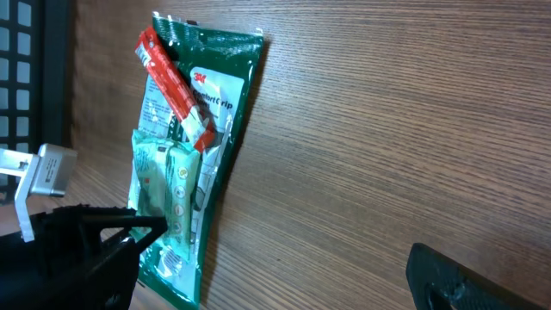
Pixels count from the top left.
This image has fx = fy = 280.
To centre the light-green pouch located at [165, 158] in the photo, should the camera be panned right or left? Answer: left
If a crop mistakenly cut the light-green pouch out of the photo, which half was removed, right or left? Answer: left
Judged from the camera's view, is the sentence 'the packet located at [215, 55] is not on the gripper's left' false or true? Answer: false
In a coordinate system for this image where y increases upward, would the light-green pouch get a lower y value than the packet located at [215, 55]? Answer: yes
